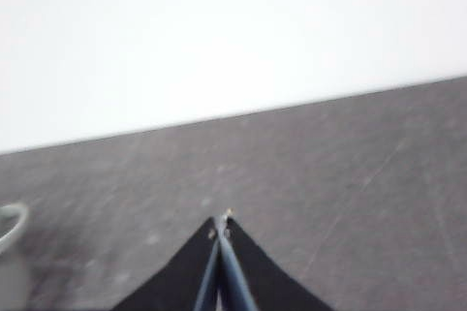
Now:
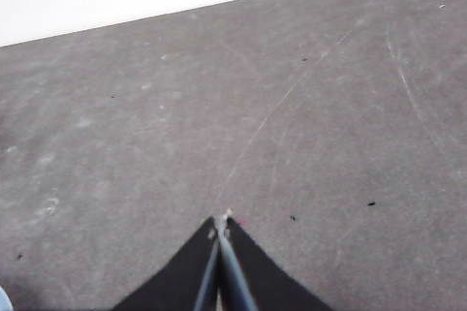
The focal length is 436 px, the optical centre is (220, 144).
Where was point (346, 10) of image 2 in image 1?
[387, 130]
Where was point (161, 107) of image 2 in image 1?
hidden
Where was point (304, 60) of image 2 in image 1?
[348, 187]
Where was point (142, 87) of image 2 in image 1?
[202, 203]
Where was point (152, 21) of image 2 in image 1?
[207, 125]
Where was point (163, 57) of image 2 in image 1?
[219, 169]
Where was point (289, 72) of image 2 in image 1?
[335, 200]
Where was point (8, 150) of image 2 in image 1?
[88, 264]
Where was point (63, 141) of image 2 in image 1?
[135, 259]
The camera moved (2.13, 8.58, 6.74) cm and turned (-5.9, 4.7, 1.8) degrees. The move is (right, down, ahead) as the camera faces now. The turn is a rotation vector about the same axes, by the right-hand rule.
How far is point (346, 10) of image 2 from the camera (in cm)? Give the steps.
Match in image 1: (387, 130)
Lens distortion: small
Without the rotation = (387, 130) rotated by (5.9, -4.7, -1.8) degrees = (347, 81)
Disparity in y = 81 - 10 = 71 px
Pixels from centre = 81 - 144 = -63 px
Depth = (focal length * move down - pixels from centre * move ahead) / disparity = (436 * 8.58 - (-63) * 6.74) / 71 = (3740.88 - (-424.62)) / 71 = 4165.5 / 71 = 58.7 cm
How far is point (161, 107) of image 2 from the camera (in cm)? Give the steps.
Match in image 1: hidden, so can't triangulate
Estimated depth: about 45.4 cm
